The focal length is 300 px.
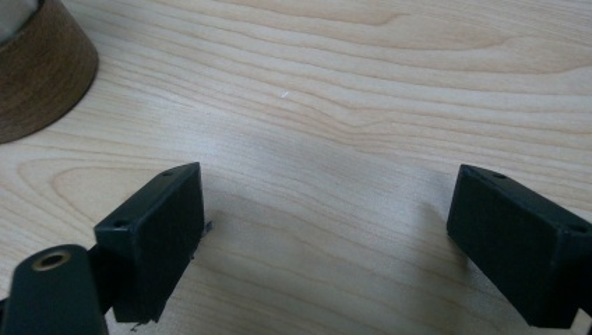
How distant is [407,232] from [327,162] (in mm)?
37

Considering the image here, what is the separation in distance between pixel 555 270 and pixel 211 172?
0.099 m

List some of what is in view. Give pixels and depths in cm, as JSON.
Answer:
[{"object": "pale wood table", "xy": [390, 90], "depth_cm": 12.9}]

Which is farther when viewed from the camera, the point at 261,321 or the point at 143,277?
the point at 261,321

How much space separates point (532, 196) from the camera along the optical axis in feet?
0.225

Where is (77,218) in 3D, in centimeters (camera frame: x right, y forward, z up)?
(-7.5, 10.3, -1.7)

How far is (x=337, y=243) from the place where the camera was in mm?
100

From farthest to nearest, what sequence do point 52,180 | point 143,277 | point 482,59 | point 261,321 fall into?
point 482,59
point 52,180
point 261,321
point 143,277

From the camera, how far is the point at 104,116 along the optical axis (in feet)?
0.402

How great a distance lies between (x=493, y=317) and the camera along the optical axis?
9.0cm

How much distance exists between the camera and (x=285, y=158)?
11.4cm

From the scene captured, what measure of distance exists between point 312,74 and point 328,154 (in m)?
0.040

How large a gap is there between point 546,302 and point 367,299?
0.044 m

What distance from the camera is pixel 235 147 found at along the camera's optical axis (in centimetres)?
11.6

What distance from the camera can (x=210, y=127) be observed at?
0.120 meters

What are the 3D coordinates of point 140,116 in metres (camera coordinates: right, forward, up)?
(-0.063, 0.123, 0.021)

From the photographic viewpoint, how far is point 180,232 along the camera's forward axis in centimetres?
7.5

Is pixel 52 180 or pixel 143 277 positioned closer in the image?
pixel 143 277
